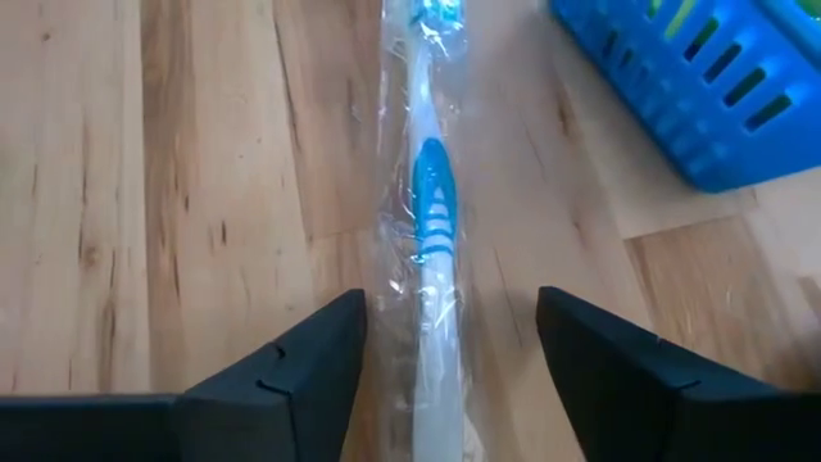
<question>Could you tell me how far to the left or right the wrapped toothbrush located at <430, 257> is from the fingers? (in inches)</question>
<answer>Close to 0.3in left.</answer>
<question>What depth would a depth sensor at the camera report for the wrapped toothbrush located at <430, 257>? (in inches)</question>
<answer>Roughly 3.9in.</answer>
